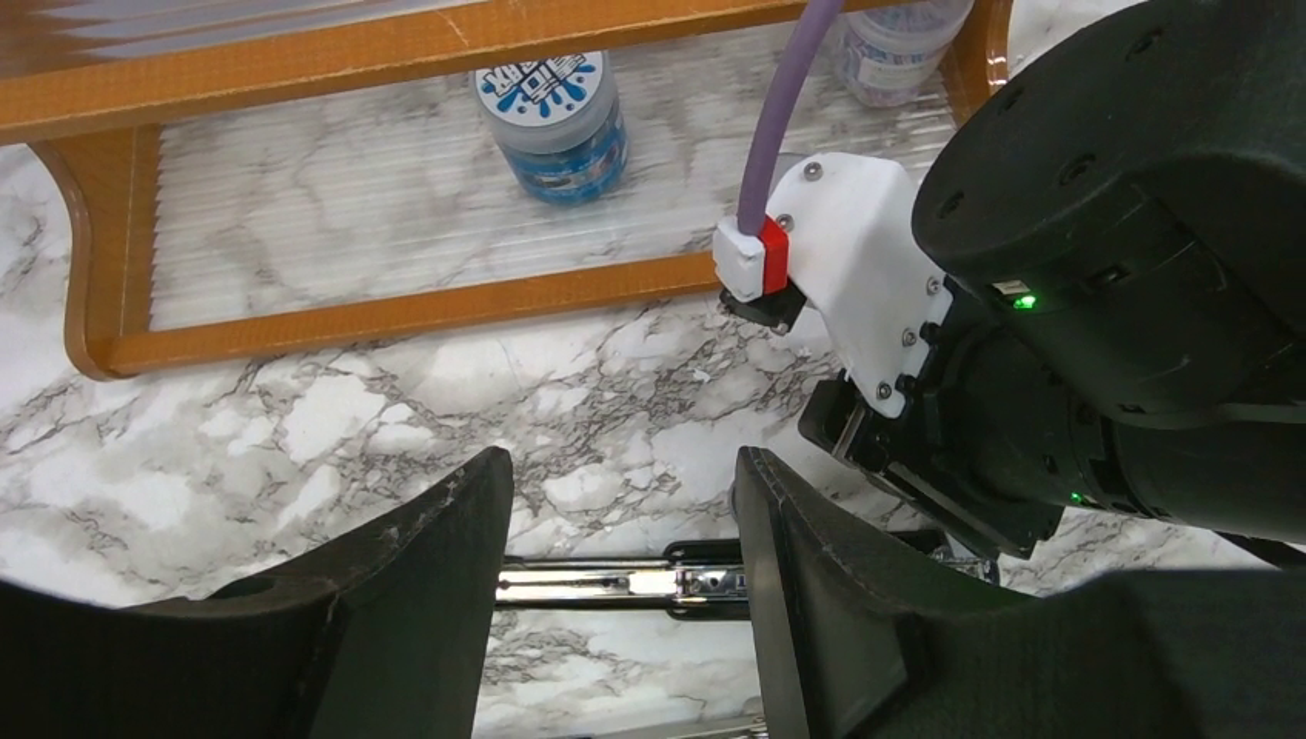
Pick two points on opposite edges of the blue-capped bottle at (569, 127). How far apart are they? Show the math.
Real size ≈ 6.0 cm
Endpoints: (497, 142), (621, 118)
Size in the image = √((621 - 497)² + (142 - 118)²) = 126 px
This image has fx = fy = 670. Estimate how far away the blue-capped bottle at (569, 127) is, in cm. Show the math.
Distance = focal length · real size / size in the image = 670 · 6.0 / 126 = 31.9 cm
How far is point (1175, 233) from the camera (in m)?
0.104
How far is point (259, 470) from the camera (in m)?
0.355
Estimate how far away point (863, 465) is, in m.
0.209
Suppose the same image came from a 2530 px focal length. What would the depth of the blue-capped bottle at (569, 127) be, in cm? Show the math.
Distance = focal length · real size / size in the image = 2530 · 6.0 / 126 = 120.5 cm
